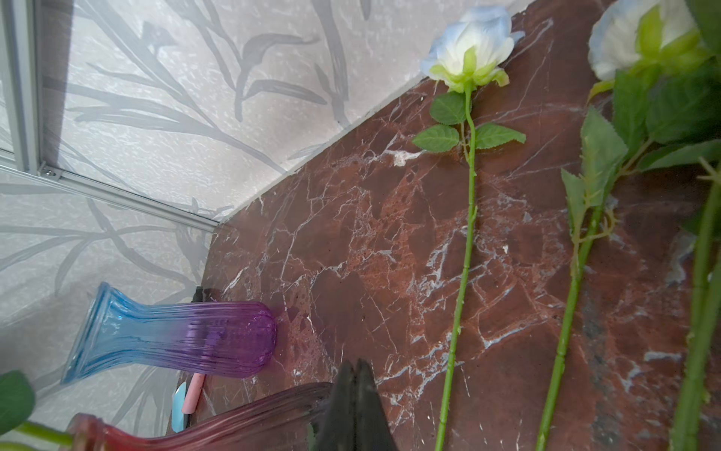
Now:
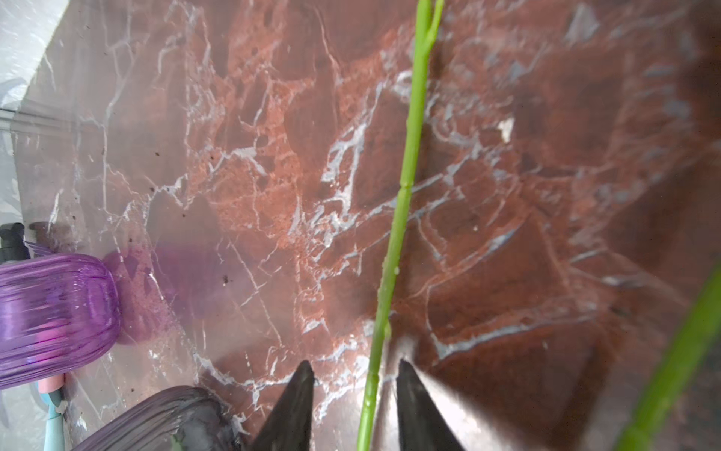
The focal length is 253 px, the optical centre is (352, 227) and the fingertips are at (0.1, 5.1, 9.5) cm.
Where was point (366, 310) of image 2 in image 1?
[447, 327]
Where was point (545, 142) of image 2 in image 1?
[520, 254]
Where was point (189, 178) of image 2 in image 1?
[348, 263]
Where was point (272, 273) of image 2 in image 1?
[394, 311]
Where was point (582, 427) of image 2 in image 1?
[551, 373]
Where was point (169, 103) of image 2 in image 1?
[342, 227]
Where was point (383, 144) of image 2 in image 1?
[456, 251]
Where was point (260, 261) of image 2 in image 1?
[388, 305]
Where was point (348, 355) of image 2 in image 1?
[437, 353]
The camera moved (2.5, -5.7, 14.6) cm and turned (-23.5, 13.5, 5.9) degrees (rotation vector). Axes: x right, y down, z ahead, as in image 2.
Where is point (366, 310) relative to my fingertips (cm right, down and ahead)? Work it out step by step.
Match in image 1: (447, 327)
Lens distortion: small
Without the rotation = (447, 327) rotated by (23.5, -13.5, -5.9) degrees = (383, 210)
Disparity in y = 210 - 310 = -100 px
Pixels from centre = 210 - 227 = -17 px
Depth = (focal length * move down - pixels from centre * move ahead) / disparity = (253 * (-5.7) - (-17) * 14.6) / (-100) = (-1442.1 - (-248.2)) / (-100) = -1193.9 / (-100) = 11.9 cm
Right of the camera: about 0.7 cm
Down from the camera: about 3.7 cm
From the fingertips = (right, down, depth) - fingertips = (0.7, 3.7, 11.9) - (0.1, 5.1, 9.5) = (0.6, -1.4, 2.4) cm
Between the fingers? no
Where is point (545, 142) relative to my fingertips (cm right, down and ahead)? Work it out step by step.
Match in image 1: (520, 254)
Lens distortion: small
Without the rotation = (520, 254) rotated by (23.5, -13.5, -5.9) degrees = (447, 137)
Disparity in x = 447 - 545 = -98 px
Pixels from centre = 447 - 352 = 95 px
Depth = (focal length * move right - pixels from centre * move ahead) / disparity = (253 * 2.5 - 95 * 14.6) / (-98) = (632.5 - 1387) / (-98) = -754.5 / (-98) = 7.7 cm
Right of the camera: about 5.9 cm
Down from the camera: about -2.4 cm
From the fingertips = (right, down, depth) - fingertips = (5.9, -2.4, 7.7) - (0.1, 5.1, 9.5) = (5.8, -7.5, -1.8) cm
Between the fingers? no
